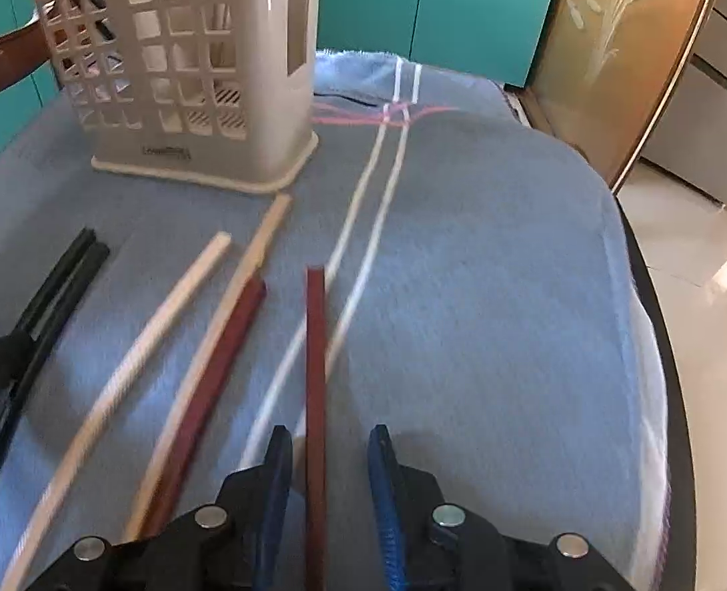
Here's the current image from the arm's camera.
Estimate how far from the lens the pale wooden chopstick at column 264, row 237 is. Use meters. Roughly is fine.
Depth: 0.17 meters.
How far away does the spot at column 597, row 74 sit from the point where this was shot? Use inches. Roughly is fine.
I'd say 31 inches.
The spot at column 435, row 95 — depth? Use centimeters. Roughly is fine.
It's about 24 centimeters away.
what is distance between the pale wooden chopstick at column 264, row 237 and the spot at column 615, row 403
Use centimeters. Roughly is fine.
Around 16 centimeters, point to point.
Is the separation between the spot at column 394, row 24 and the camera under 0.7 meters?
no
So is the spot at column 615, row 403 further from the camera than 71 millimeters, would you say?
yes
